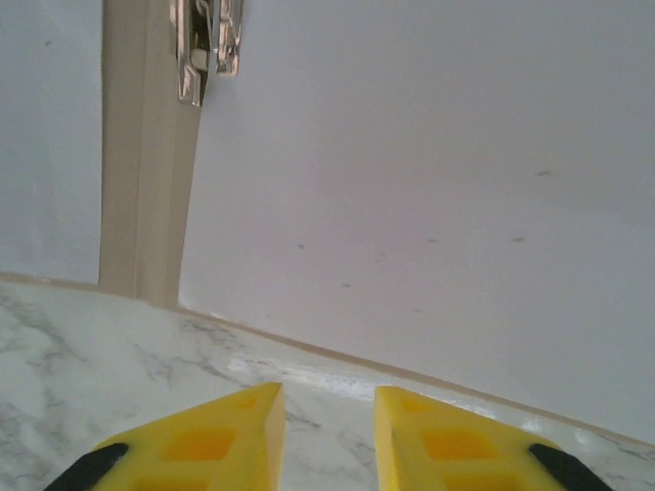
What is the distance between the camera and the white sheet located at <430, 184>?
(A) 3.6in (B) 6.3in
(B)
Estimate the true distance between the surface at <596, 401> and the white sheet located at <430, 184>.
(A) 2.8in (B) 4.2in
(B)
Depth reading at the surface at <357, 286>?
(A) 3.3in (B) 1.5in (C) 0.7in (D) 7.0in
(D)
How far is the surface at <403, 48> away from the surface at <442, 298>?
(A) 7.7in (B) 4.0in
(B)
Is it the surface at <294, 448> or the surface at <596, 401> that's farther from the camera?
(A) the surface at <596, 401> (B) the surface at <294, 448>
(B)
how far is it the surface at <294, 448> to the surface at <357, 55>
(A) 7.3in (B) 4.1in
(A)
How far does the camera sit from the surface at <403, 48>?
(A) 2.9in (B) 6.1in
(B)
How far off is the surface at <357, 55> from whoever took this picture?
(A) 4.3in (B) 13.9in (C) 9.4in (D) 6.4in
(D)
